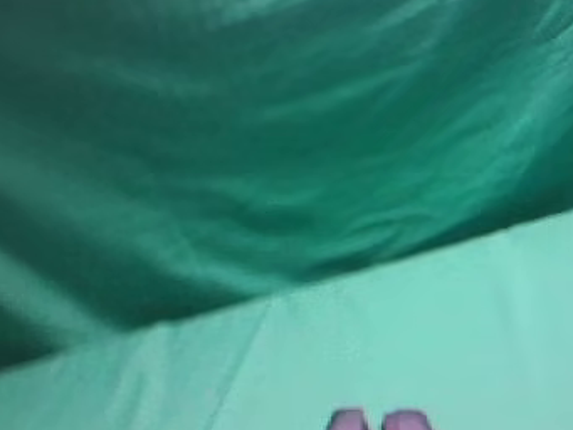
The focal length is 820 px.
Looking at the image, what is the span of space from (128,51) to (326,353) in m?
0.313

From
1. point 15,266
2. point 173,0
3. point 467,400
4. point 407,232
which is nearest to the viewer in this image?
point 467,400

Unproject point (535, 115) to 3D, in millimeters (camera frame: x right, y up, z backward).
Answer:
(213, 86, -691)

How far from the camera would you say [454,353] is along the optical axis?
56.0 centimetres

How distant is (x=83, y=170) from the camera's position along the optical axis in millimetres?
793

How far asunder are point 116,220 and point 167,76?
0.516 feet

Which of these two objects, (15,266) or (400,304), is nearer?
(400,304)

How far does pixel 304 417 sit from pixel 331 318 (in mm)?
136

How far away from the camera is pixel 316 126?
0.734 meters

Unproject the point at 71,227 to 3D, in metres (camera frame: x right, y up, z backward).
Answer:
(-0.204, -0.012, -0.819)

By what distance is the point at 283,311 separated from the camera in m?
0.743

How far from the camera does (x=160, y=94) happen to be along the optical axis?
2.450ft

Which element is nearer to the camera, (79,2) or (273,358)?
(273,358)

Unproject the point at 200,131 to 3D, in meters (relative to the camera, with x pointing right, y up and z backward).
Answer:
(-0.076, 0.075, -0.757)

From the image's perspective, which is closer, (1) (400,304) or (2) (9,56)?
(1) (400,304)

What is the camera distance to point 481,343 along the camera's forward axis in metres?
0.557

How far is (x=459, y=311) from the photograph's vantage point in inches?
24.04

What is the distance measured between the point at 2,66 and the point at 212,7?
199mm

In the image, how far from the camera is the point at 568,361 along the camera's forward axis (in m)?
0.497

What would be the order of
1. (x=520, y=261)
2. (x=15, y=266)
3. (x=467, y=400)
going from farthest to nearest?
(x=15, y=266), (x=520, y=261), (x=467, y=400)

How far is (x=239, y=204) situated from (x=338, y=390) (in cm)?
25.8

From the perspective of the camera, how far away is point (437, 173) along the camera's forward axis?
2.407ft

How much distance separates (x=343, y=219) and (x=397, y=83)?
0.466ft
